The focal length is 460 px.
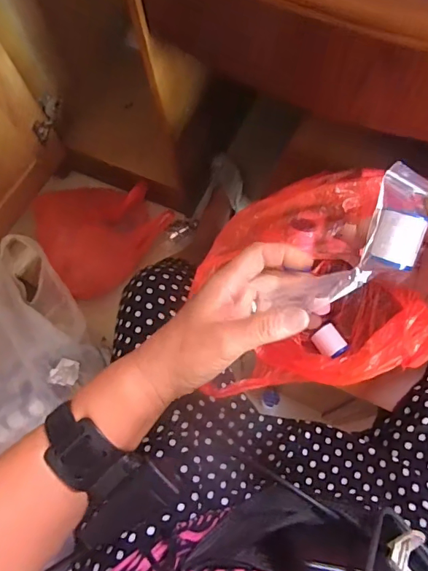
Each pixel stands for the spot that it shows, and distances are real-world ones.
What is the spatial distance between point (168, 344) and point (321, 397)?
0.629 metres

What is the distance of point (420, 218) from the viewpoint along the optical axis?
0.293 metres

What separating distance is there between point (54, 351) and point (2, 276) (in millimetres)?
157

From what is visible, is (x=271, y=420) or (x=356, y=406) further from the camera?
(x=356, y=406)

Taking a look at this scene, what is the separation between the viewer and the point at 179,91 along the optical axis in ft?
2.514

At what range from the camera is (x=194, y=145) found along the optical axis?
1.072 meters

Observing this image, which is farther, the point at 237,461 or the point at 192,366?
the point at 237,461

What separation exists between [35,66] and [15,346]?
580 millimetres

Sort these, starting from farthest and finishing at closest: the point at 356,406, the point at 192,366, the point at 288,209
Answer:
the point at 356,406 > the point at 288,209 > the point at 192,366

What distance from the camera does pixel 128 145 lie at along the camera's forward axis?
117.7cm

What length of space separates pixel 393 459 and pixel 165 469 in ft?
0.792

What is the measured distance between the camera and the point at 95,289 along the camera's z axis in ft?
3.373

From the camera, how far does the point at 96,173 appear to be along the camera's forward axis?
37.95 inches

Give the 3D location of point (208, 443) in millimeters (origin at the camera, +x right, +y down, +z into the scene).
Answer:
(-5, 167, 483)

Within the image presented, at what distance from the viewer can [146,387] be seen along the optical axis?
31.9 centimetres

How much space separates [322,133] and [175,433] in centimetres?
41.4

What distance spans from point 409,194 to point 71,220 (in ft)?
2.609

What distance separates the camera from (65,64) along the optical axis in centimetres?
100.3

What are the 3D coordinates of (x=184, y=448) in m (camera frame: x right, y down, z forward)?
(-0.029, 0.169, 0.476)

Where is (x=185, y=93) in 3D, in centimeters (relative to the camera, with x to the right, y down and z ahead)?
(-4.6, -32.0, 78.1)

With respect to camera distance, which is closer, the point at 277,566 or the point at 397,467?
the point at 277,566

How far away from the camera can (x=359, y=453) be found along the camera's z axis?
507mm

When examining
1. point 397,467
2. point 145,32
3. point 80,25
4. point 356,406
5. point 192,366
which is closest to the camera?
point 192,366
